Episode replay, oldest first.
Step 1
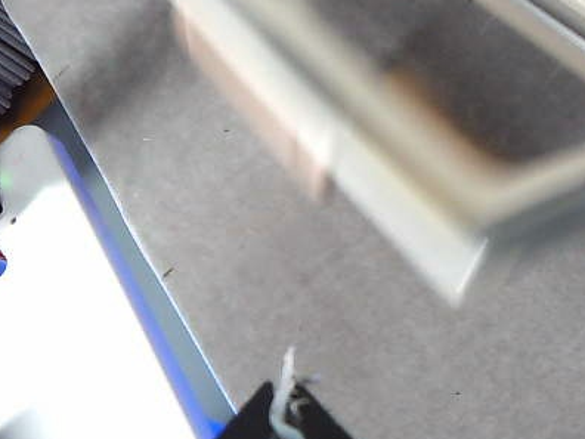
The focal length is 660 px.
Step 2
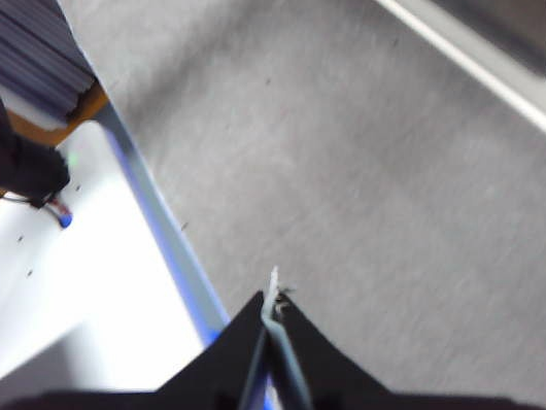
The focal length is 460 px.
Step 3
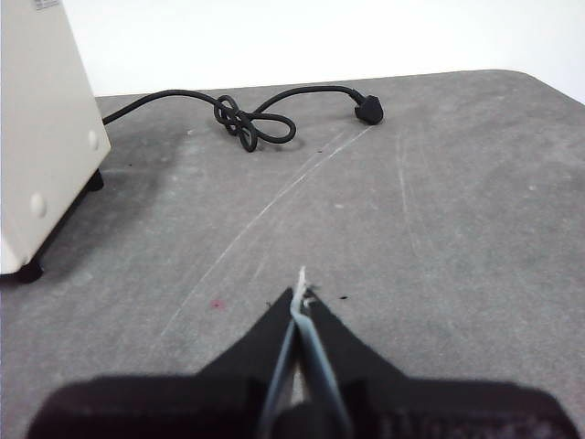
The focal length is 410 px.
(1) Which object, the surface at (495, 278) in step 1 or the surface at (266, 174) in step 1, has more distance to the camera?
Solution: The surface at (266, 174) in step 1
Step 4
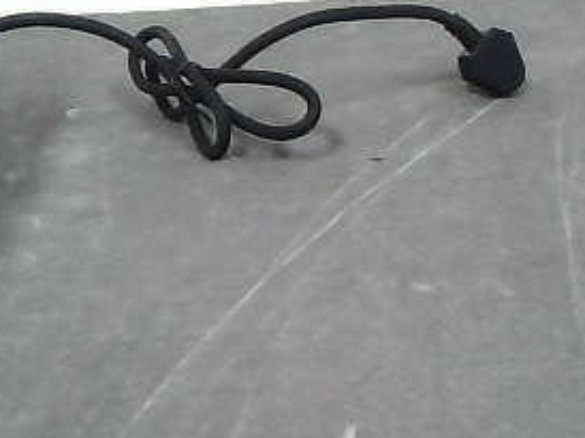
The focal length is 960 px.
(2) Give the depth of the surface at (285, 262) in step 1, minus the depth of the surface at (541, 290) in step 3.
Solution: 11.6cm
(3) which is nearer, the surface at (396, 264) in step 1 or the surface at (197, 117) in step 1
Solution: The surface at (396, 264) in step 1
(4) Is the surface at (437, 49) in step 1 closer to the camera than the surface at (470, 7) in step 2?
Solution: No
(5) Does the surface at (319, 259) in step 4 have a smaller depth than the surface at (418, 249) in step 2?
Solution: No
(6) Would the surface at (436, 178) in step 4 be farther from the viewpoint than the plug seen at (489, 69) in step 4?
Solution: No
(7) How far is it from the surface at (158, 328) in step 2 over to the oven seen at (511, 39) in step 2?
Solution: 34.6cm
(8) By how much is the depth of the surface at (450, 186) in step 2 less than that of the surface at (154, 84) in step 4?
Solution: 20.6cm
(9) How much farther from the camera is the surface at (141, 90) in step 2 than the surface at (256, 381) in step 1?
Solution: 15.0cm
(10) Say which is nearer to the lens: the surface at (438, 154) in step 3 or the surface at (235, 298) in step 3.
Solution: The surface at (235, 298) in step 3
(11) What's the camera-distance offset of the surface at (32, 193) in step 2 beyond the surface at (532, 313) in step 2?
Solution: 20.8cm
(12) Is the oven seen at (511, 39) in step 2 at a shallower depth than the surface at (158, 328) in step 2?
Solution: Yes
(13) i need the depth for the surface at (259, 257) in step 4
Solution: 41.1cm
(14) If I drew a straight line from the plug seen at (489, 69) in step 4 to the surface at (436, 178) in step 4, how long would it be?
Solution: 10.6cm
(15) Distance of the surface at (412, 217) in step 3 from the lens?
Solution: 36.2cm
